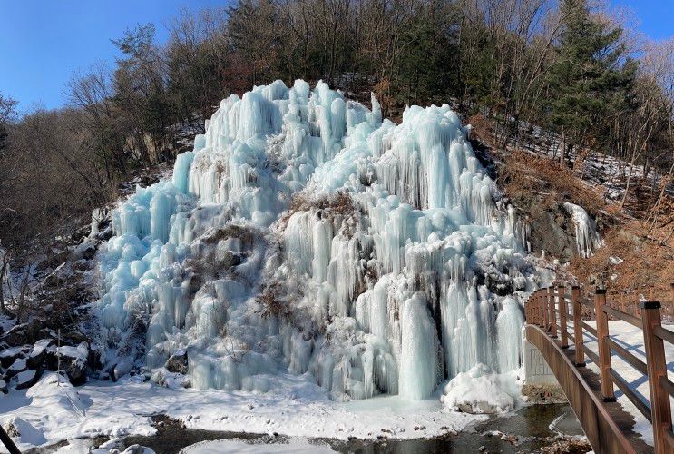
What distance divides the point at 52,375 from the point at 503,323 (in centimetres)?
1381

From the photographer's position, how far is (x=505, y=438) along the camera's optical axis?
35.9 feet

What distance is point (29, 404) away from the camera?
13523 millimetres

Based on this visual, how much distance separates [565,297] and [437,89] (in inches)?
930

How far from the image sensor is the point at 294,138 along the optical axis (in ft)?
71.7

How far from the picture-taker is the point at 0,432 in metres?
1.60

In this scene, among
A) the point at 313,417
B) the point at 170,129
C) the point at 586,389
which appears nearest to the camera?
the point at 586,389

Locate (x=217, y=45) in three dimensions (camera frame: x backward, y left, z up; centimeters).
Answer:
(-3475, 878, 1327)

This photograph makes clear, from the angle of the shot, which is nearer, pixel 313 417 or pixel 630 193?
pixel 313 417

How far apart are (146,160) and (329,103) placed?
13.9m

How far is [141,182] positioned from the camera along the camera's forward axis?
26109 mm

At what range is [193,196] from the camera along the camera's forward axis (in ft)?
69.6

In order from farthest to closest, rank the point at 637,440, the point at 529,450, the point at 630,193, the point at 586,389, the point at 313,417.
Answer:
the point at 630,193 > the point at 313,417 > the point at 529,450 > the point at 586,389 > the point at 637,440

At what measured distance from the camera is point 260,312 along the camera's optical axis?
16.4 m

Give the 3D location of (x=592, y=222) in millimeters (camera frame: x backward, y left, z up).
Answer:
(-18734, -10111, 161)

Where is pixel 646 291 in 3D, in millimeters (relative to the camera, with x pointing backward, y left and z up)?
(-16531, -10788, -2262)

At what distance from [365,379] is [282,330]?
3.50m

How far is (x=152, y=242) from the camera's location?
19.6 meters

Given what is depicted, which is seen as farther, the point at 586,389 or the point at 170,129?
the point at 170,129

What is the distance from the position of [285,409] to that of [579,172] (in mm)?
19866

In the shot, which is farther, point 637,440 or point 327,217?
point 327,217

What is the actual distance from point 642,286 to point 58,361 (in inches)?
778

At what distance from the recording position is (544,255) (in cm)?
1725
